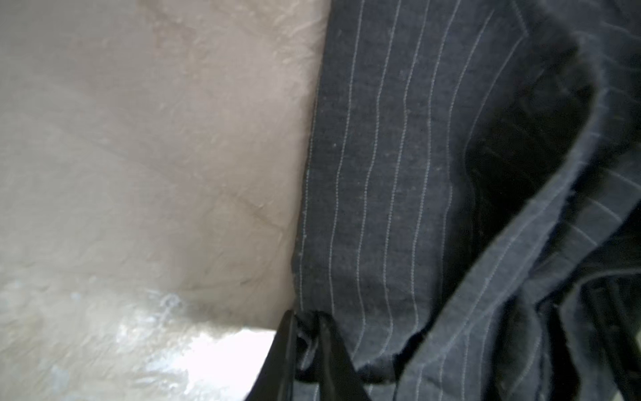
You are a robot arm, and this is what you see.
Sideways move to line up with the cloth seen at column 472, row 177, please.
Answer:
68 mm to the right, more or less.
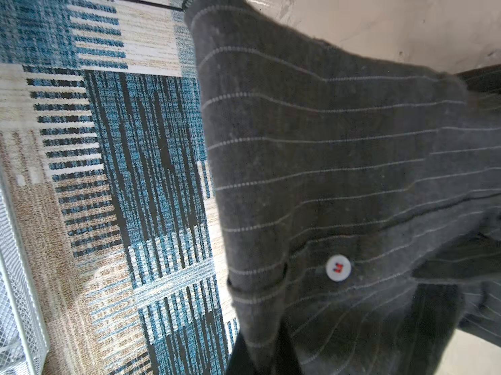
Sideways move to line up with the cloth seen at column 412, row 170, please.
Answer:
71 mm to the right, more or less.
